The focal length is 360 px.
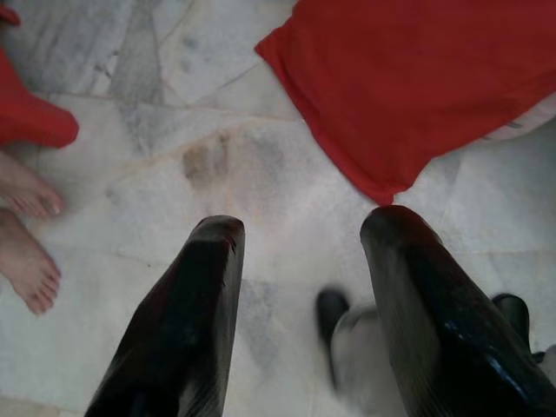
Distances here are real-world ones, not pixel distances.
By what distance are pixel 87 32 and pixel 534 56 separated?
0.793m

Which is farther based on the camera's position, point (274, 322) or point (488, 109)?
point (274, 322)

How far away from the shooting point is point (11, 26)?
74.7cm

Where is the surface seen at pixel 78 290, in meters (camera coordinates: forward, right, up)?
(0.699, -0.406, -0.161)

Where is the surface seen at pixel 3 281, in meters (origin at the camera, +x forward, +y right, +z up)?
(0.711, -0.567, -0.144)

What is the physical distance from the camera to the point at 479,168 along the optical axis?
0.640 m

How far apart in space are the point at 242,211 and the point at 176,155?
17.5 centimetres

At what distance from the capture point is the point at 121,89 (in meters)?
0.716

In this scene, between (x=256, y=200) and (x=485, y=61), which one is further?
(x=256, y=200)

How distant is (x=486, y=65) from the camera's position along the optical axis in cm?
38.7

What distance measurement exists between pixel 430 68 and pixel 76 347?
783 mm

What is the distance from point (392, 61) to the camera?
1.495 feet

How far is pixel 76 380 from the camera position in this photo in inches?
27.07

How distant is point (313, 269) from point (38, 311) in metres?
0.552

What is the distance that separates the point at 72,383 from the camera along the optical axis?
27.06 inches

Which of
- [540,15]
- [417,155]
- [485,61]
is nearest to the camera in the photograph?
[540,15]

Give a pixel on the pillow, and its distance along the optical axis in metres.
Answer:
(409,96), 0.461 metres

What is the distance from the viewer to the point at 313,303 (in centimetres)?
65.2
